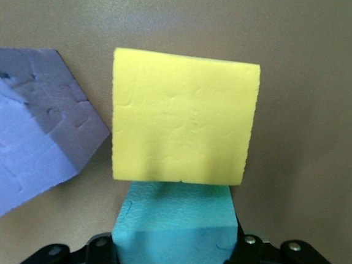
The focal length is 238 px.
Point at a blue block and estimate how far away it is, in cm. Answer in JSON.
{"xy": [178, 227], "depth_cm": 10.9}
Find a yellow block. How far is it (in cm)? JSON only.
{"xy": [184, 123], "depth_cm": 10.5}
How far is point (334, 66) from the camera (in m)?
0.161
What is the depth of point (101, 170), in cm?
16.9
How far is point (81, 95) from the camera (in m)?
0.148
